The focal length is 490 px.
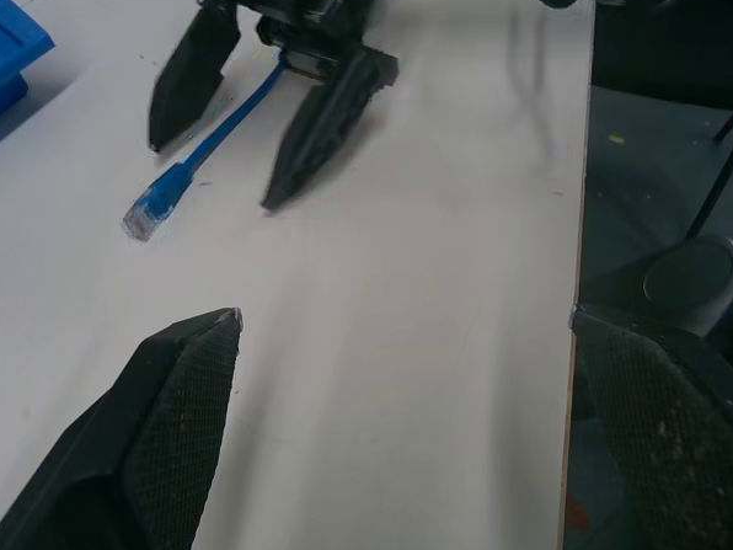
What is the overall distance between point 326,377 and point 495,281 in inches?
3.00

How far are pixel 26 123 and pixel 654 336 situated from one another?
0.34 metres

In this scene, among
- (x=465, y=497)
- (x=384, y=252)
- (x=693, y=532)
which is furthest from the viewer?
(x=384, y=252)

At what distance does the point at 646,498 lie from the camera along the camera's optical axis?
0.07 meters

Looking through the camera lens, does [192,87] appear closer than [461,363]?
No

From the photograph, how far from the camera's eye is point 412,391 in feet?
0.55

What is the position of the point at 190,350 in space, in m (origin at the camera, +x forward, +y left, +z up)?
(0.076, 0.028, -0.012)

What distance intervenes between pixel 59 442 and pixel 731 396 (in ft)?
0.28

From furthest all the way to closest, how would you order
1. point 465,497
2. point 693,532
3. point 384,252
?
1. point 384,252
2. point 465,497
3. point 693,532

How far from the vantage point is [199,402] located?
77 millimetres

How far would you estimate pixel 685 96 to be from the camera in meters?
0.83

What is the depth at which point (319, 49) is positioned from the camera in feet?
0.79

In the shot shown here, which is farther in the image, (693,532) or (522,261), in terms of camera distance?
(522,261)

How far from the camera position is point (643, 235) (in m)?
0.94

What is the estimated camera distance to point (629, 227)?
952 millimetres

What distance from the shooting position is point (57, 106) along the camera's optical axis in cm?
29.0

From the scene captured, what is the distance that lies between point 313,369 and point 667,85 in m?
0.92

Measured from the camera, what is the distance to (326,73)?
0.815 ft

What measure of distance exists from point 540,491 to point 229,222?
163 mm

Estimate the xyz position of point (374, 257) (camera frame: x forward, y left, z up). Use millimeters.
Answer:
(202, -3, 7)

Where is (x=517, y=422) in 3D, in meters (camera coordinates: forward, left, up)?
(0.158, -0.050, -0.049)

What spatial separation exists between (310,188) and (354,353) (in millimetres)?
88
